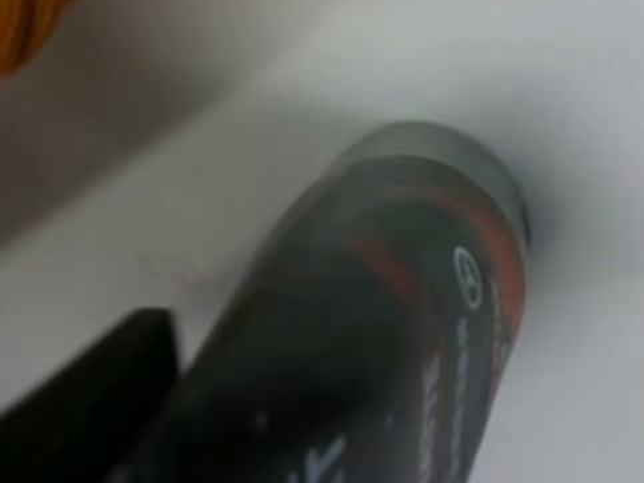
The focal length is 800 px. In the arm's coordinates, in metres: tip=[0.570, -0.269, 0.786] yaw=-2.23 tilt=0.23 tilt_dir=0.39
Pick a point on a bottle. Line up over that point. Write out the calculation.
Bottle: pixel (386, 287)
Spot straight below the gripper: (455, 377)
Gap right in the image ≈ -0.005 m
Gap up in the image ≈ 0.024 m
Image right, in the arm's axes = (cos(yaw), sin(yaw)) = (cos(-2.23), sin(-2.23)) = (-0.612, -0.790)
Image up, in the arm's axes = (-sin(yaw), cos(yaw)) = (0.790, -0.612)
Move = gap right · image right + gap up · image up = -0.005 · (-0.612, -0.790) + 0.024 · (0.790, -0.612) = (0.022, -0.011) m
New position = tip + move = (0.570, -0.269) + (0.022, -0.011) = (0.592, -0.280) m
Length of the move = √(0.022² + (-0.011)²) = 0.025 m
Already lined up (within 0.02 m)? 0.025 ≥ 0.02, so no
